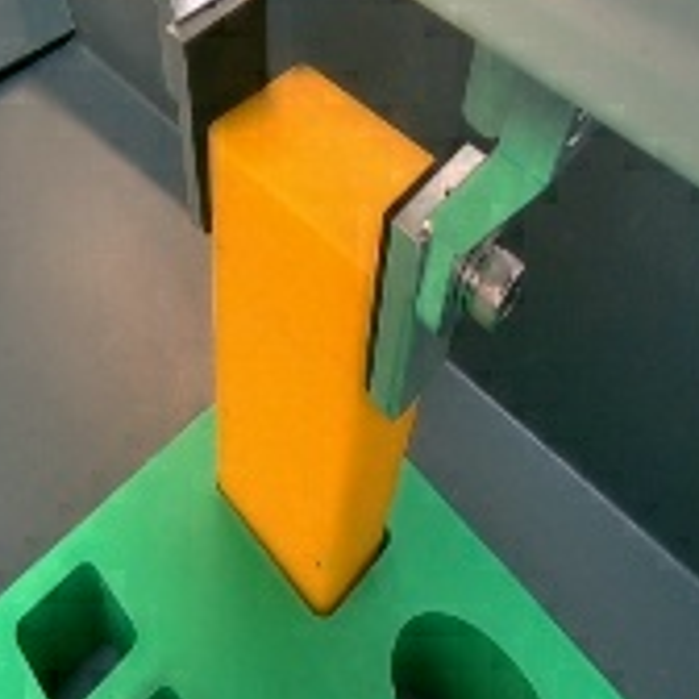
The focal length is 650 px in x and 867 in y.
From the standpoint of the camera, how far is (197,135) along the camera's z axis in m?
0.137

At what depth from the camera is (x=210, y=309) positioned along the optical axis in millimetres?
310

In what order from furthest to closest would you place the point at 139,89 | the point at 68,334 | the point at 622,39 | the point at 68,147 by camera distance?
the point at 139,89
the point at 68,147
the point at 68,334
the point at 622,39

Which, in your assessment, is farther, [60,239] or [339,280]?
[60,239]

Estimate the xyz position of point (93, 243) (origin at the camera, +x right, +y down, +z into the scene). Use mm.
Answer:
(-129, -40, 319)

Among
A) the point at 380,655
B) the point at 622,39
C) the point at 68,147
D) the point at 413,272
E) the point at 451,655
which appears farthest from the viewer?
the point at 68,147

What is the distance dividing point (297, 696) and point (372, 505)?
0.047m

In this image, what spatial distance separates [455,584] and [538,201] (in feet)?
0.429

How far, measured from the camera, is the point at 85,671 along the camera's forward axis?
0.213 meters

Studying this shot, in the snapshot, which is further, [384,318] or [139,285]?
[139,285]

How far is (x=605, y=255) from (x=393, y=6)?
11.4 cm

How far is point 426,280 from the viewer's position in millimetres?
114

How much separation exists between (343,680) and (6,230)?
24.3cm

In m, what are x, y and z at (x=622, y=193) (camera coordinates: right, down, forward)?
(0.103, -0.044, 0.261)

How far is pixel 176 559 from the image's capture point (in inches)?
7.61

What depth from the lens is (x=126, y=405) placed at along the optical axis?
276 millimetres

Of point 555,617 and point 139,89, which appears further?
point 139,89

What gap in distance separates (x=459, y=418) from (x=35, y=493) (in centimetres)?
18.6

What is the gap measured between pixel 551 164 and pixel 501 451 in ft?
0.701

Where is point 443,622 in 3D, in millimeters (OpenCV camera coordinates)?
(29, 65, 205)

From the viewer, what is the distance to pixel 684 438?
0.892 ft

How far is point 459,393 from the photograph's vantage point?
0.312 m

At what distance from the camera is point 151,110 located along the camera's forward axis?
37.8 centimetres
